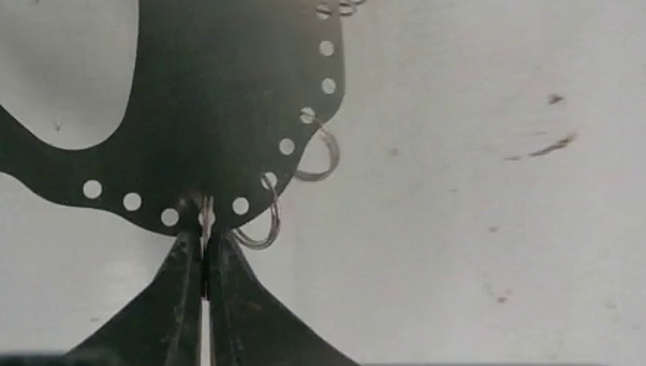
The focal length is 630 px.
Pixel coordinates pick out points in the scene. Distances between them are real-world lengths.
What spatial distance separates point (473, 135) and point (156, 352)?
0.16 meters

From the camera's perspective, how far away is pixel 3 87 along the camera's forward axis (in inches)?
6.38

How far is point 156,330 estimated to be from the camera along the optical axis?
85 mm

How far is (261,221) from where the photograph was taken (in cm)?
19.9

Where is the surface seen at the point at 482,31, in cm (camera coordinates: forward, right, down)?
(21.1, 4.9, -4.8)

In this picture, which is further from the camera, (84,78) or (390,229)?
(390,229)

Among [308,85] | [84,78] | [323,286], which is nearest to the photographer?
[84,78]

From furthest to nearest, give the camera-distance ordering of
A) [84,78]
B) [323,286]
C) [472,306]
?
[472,306]
[323,286]
[84,78]

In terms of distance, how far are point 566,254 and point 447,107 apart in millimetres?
75

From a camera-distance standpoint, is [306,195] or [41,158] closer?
[41,158]

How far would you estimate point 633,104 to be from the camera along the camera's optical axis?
0.786ft

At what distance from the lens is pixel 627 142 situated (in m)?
0.24

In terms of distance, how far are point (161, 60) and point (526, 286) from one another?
153 mm

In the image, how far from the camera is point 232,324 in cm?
8.9

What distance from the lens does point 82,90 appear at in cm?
17.0

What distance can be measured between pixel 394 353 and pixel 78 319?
110mm

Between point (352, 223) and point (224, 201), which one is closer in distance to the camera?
point (224, 201)

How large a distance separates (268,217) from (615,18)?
0.13m

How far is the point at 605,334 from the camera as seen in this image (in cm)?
26.1

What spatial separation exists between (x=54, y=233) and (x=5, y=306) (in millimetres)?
27

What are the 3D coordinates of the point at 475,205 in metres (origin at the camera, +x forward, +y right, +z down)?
(0.227, 0.050, 0.008)

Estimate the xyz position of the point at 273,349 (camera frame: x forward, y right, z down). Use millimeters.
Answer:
(81, -7, 21)

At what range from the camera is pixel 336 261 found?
0.21 meters
